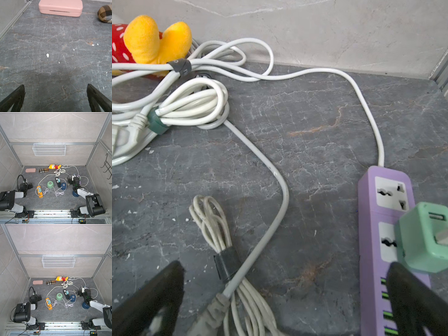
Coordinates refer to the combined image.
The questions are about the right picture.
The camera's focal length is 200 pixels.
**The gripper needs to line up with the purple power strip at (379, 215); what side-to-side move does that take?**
Close to 0.090 m right.

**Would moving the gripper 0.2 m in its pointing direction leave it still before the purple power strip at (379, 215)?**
no

